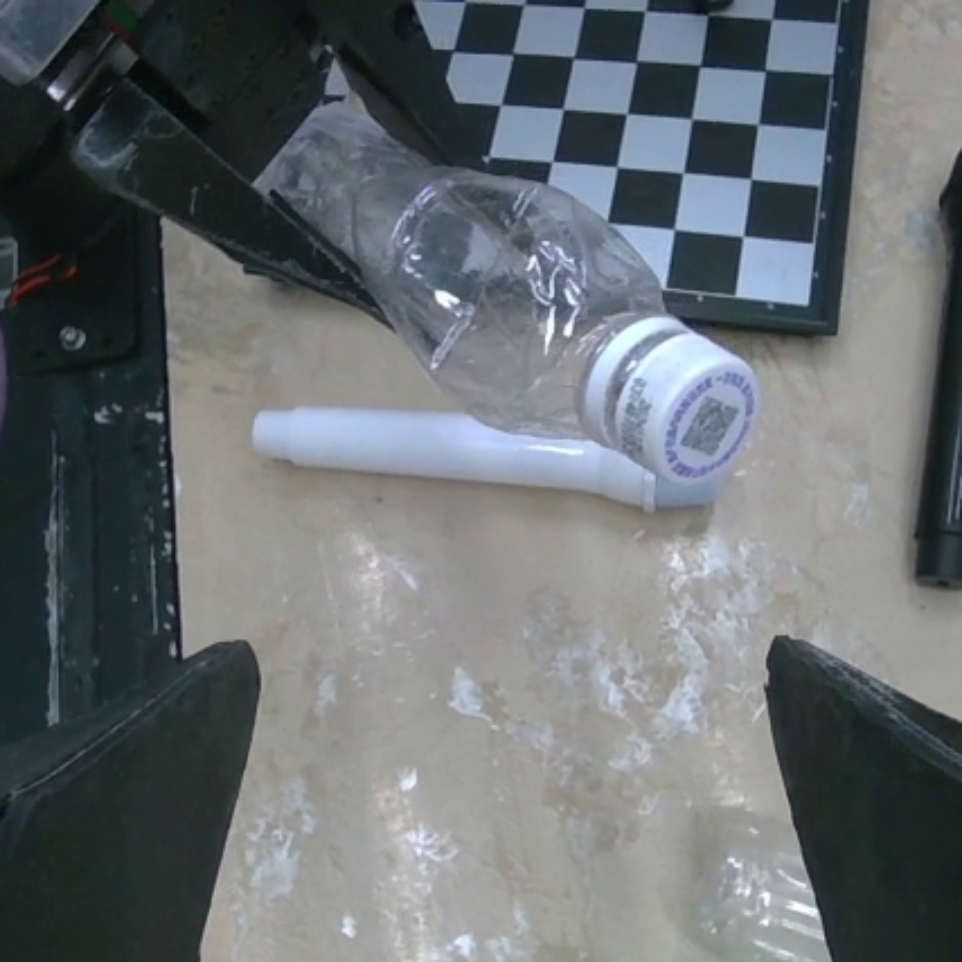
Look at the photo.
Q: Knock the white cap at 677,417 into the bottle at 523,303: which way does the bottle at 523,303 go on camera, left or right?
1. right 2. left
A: 2. left
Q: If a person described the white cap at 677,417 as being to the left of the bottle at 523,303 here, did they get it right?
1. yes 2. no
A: 2. no
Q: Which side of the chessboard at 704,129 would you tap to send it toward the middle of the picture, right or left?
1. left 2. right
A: 2. right
